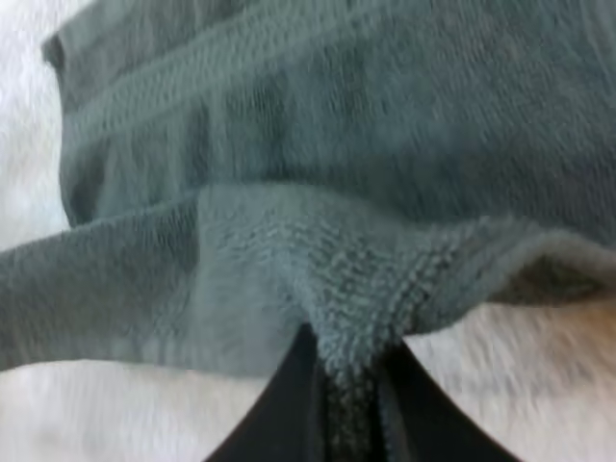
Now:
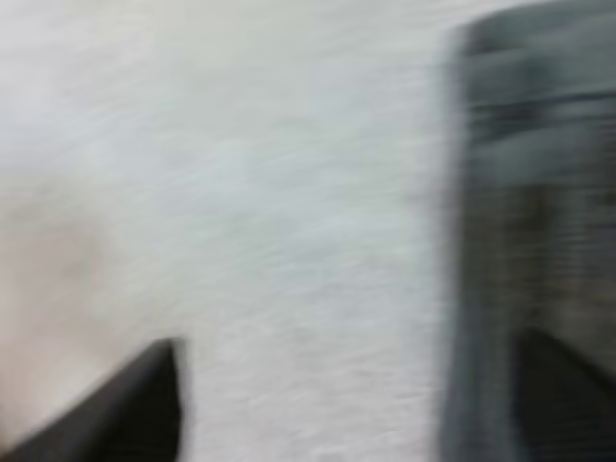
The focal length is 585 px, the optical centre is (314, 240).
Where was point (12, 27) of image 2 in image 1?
out of view
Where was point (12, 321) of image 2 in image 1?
out of view
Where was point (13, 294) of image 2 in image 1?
out of view
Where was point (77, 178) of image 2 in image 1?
out of view
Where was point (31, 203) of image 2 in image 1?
out of view
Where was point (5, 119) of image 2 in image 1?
out of view
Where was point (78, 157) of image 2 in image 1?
out of view
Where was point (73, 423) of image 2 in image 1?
on the gripper
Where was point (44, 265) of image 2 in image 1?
out of view
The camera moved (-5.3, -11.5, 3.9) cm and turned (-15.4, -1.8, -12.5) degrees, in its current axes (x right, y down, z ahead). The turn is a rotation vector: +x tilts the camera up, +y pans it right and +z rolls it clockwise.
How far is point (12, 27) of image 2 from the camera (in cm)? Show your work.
Same point in image 1: out of view, so can't triangulate
Estimated depth ≈ 35.4 cm
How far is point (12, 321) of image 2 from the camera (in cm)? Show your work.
Same point in image 1: out of view, so can't triangulate
Estimated depth ≈ 44.4 cm
